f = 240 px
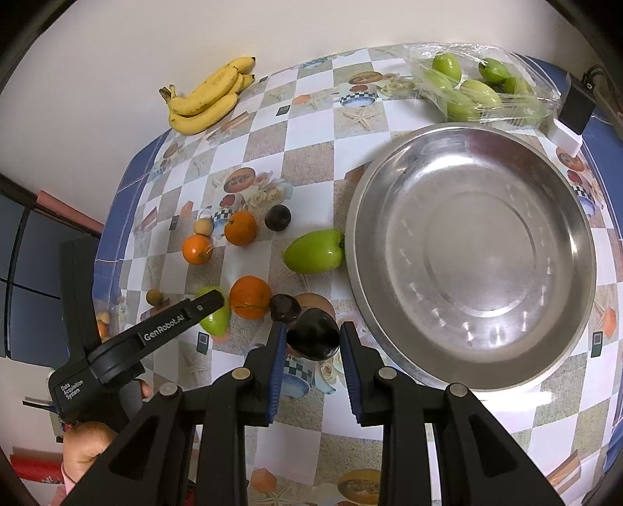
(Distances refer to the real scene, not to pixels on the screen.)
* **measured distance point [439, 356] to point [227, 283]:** 22.6 centimeters.
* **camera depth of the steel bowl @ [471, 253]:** 17.1 centimeters.
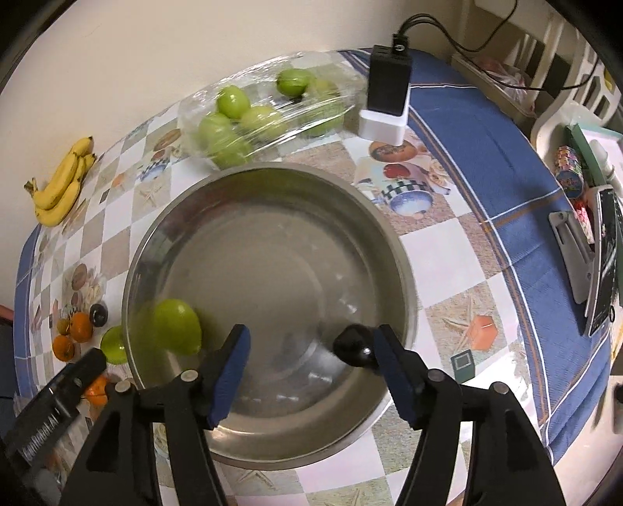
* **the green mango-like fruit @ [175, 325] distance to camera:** 15.4 centimeters.
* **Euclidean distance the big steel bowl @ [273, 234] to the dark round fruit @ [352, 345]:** 11.1 centimeters.
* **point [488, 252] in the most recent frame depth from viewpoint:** 17.2 centimeters.
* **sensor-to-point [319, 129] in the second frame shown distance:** 21.7 centimeters.
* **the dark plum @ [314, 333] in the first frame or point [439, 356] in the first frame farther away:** Point [439, 356] in the first frame.
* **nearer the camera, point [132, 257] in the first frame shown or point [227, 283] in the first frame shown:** Point [227, 283] in the first frame shown.
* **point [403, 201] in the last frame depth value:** 19.6 centimeters.
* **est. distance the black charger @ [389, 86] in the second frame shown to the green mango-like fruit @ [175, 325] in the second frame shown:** 27.0 centimeters.
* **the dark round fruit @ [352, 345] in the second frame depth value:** 14.7 centimeters.
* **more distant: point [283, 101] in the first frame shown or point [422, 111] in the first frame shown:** Point [283, 101] in the first frame shown.
